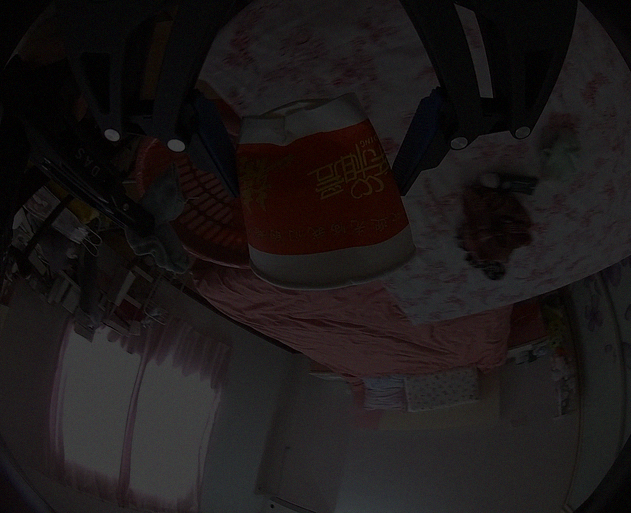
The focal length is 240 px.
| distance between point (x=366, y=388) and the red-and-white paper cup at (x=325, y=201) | 249.3cm. |
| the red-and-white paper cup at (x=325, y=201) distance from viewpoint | 9.2cm. |
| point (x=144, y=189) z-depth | 30.5cm. |
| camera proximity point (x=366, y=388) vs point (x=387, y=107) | Point (x=387, y=107). |
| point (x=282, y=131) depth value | 8.3cm. |
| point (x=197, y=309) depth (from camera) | 235.4cm. |
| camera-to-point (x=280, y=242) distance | 10.1cm. |
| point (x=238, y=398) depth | 238.8cm. |
